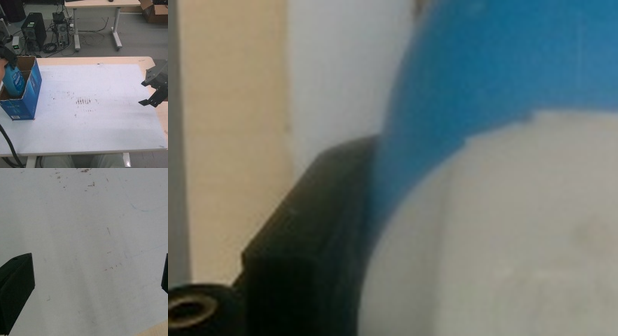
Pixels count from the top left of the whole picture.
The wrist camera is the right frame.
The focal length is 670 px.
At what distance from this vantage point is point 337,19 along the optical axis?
0.399 metres

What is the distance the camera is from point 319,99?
402mm

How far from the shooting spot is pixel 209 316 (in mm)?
76

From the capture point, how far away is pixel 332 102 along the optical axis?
399 millimetres

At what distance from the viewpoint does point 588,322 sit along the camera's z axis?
57mm

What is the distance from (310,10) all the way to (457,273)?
363 mm

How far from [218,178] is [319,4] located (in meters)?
0.126

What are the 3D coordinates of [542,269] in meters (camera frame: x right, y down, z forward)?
(0.014, 0.009, 0.060)

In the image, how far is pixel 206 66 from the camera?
44.2cm

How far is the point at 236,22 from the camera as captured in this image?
0.435m

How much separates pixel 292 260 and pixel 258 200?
35.7 cm

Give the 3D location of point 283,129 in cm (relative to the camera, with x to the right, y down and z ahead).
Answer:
(-6.5, -2.3, 42.2)

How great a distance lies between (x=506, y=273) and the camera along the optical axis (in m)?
0.061

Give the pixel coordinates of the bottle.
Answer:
(588, 102)
